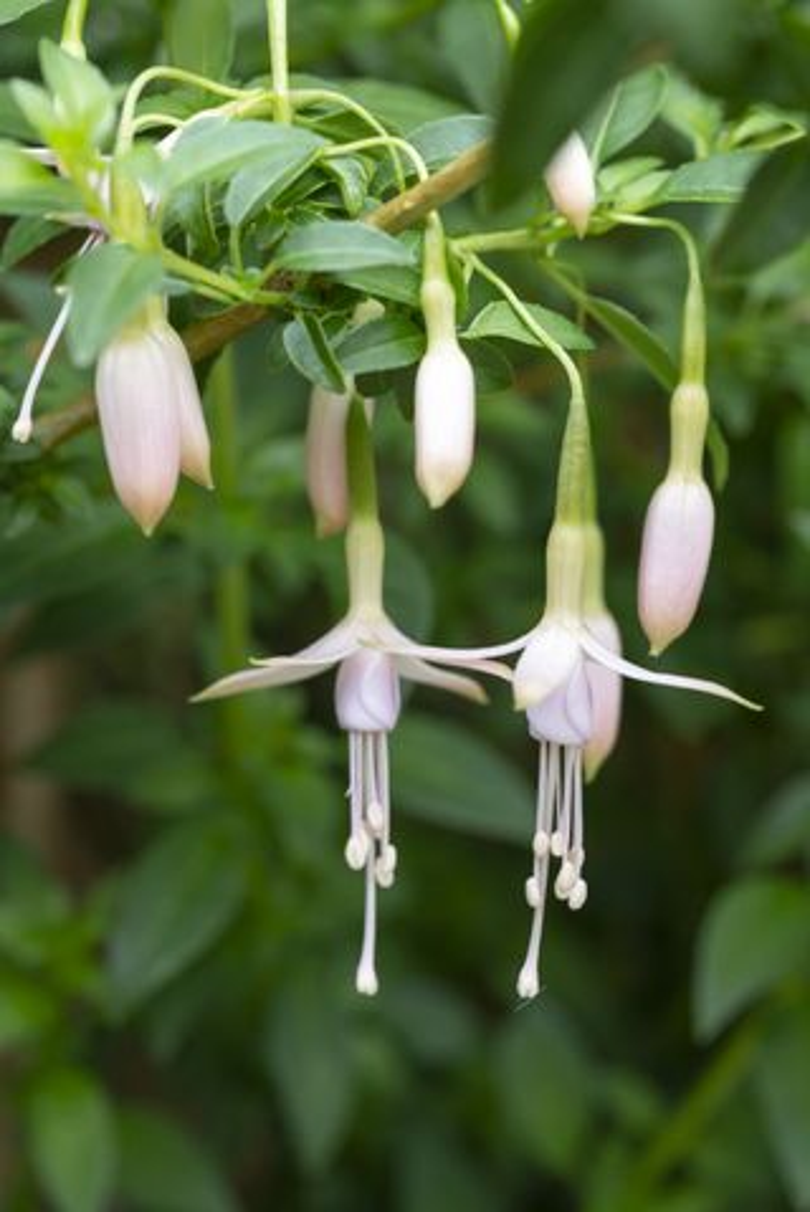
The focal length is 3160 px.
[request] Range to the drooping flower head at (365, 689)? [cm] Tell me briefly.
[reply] 34.0 cm from the camera.
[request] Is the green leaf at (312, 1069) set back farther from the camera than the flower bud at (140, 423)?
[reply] yes
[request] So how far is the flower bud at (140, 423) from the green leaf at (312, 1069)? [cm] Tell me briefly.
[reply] ~21.5 cm
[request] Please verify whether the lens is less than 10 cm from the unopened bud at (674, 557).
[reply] no
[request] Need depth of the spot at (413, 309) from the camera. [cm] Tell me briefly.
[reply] Around 32.4 cm.
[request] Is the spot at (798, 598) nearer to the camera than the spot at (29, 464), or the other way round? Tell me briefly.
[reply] Going with the spot at (29, 464).
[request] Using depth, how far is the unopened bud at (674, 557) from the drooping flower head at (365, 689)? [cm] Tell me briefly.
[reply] Just about 3.7 cm.
